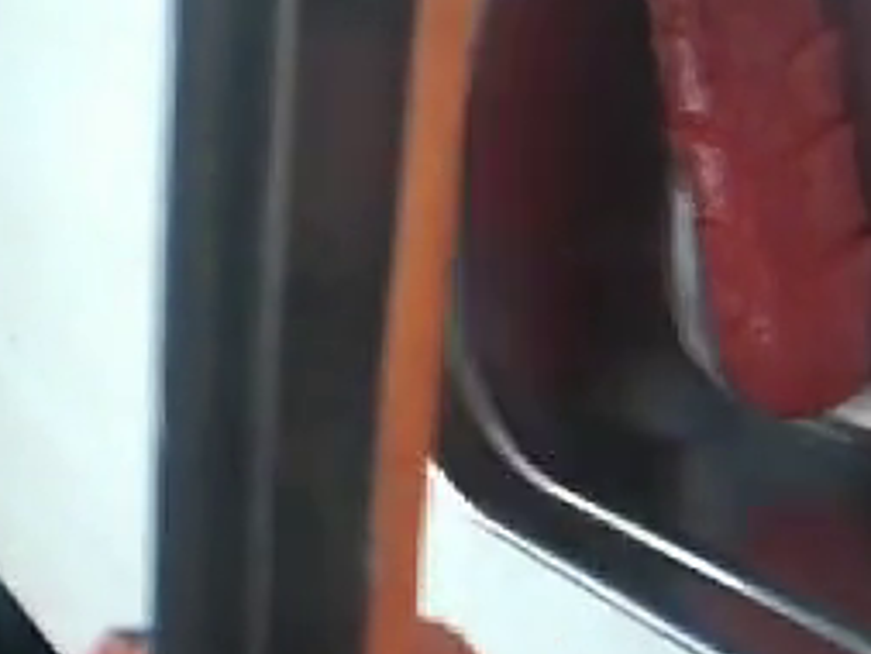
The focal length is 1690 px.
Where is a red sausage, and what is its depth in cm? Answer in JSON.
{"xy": [748, 56], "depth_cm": 27.5}
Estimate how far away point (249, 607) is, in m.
0.075
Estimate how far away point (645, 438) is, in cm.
30.5
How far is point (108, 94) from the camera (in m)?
0.586
